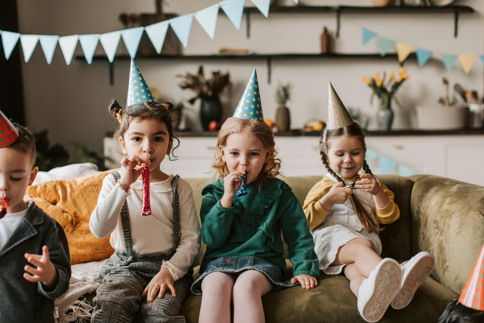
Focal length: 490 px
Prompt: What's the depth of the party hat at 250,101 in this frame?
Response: ~5 ft

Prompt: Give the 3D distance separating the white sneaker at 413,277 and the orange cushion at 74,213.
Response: ~4 ft

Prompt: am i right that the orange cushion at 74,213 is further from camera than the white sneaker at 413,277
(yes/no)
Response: yes

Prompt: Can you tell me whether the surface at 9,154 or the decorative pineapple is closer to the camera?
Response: the surface at 9,154

